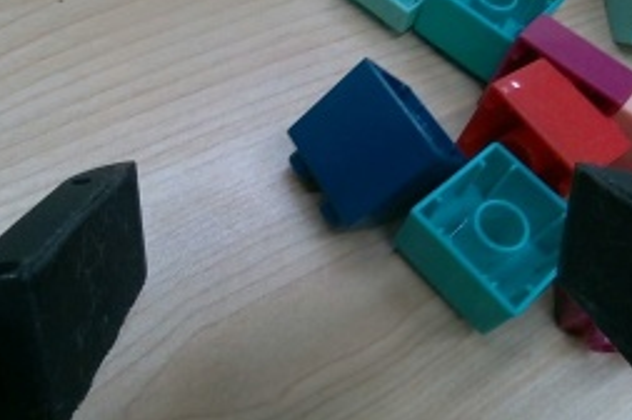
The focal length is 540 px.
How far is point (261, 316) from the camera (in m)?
0.13
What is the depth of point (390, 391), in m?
0.13
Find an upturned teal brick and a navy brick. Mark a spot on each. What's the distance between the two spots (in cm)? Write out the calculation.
Upturned teal brick: at (480, 238), depth ≈ 12.5 cm
Navy brick: at (370, 143), depth ≈ 13.1 cm
Offset in the image plane ≈ 3.3 cm
Depth offset = 13.1 − 12.5 = 0.6 cm
Distance = √(offset in the image plane² + depth offset²) = √(3.3² + 0.6²) = 3.4 cm
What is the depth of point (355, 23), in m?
0.18
